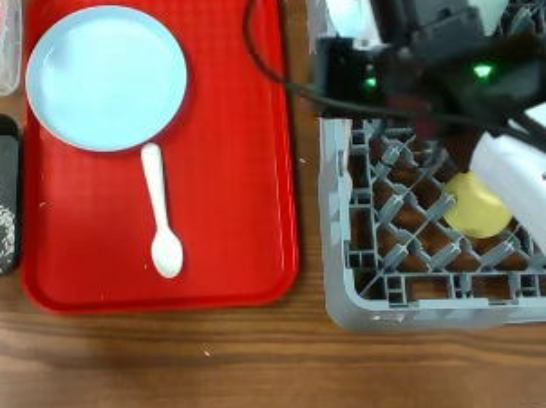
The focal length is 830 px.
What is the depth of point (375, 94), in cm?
63.5
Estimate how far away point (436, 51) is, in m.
0.55
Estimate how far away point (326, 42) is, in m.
0.66
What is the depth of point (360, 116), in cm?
67.9
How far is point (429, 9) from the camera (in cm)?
54.6
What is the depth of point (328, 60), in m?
0.66
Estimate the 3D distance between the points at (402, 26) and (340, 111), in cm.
11.8
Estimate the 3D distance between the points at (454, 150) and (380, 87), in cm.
11.2
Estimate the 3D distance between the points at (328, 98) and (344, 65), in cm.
2.9
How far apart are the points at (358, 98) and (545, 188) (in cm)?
22.2
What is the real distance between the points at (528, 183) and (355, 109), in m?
0.22
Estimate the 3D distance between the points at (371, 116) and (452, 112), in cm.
17.5
